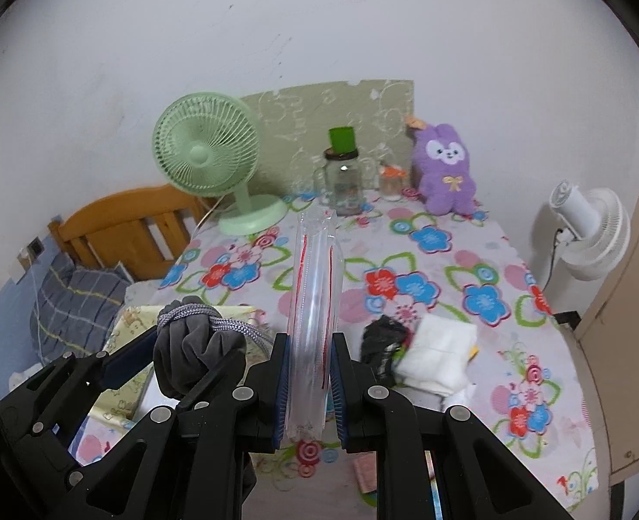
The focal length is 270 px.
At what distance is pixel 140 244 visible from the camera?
0.814 m

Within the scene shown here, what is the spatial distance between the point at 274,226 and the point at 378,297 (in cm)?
30.2

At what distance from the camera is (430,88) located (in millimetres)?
494

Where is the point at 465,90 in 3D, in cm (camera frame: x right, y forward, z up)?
(35.3, 47.7, 41.1)

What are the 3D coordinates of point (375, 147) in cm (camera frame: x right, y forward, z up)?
(13.9, 61.0, 27.8)

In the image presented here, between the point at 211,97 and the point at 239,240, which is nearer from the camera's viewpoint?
the point at 211,97

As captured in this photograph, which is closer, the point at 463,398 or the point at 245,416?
the point at 245,416

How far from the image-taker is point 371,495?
17.8cm

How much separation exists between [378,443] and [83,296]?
43.38 inches

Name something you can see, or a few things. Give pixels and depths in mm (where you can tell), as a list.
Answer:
- purple plush [443,170]: 505 mm
- jar [343,181]: 525 mm
- white fan [588,233]
- white cloth [439,355]: 239 mm
- green cup [341,140]: 483 mm
- green fan [209,159]: 421 mm

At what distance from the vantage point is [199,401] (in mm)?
92

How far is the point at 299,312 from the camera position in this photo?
11.0 cm

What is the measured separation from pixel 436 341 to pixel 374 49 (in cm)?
59.1

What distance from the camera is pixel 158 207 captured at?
708 mm

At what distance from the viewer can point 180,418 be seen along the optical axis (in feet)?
0.213

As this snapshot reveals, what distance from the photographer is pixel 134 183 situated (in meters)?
0.691

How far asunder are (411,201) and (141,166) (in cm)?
78.1
